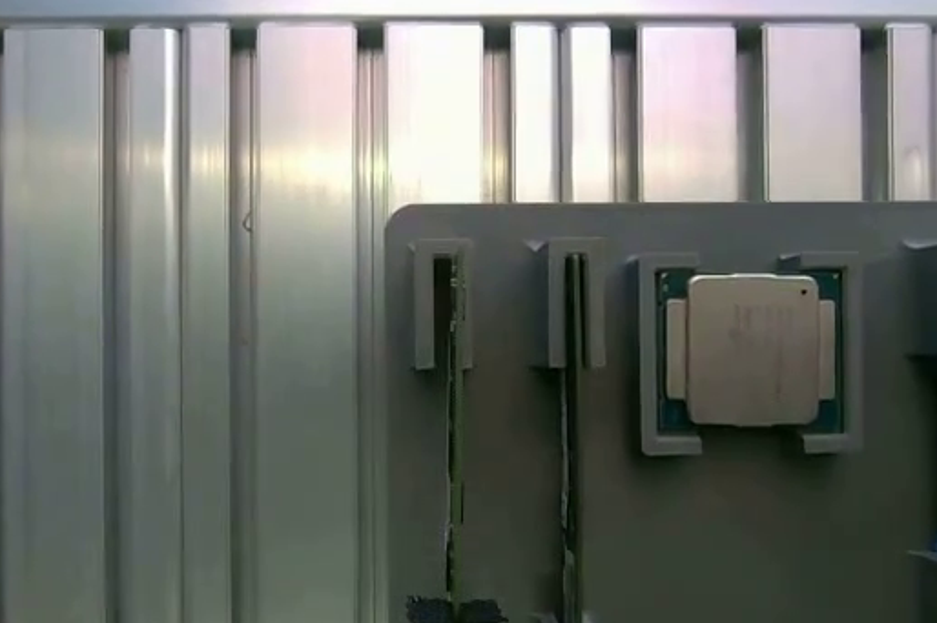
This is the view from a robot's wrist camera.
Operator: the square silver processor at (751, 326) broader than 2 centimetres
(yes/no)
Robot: Yes.
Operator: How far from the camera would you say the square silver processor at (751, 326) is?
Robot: 0.202 metres.
